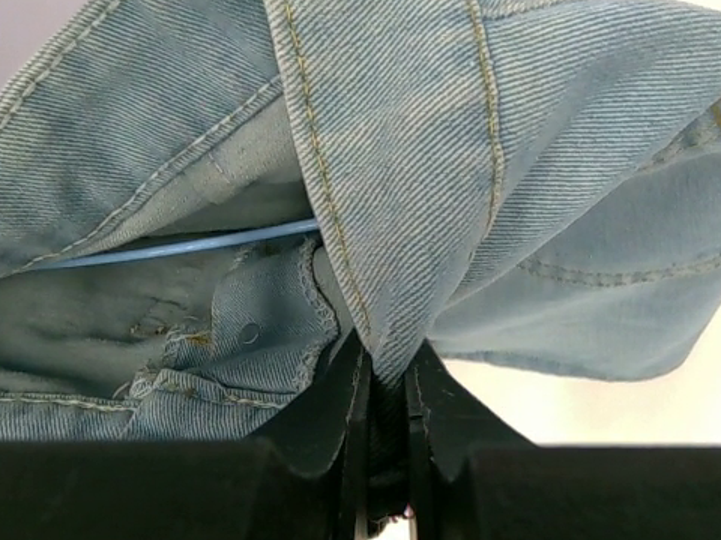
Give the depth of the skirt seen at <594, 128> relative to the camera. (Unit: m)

0.123 meters

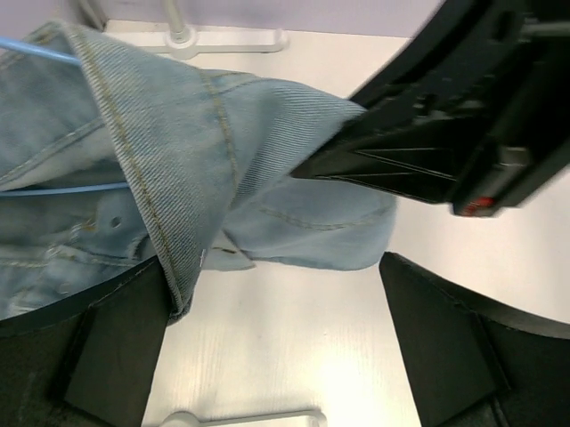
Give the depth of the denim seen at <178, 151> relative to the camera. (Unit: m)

0.125 meters

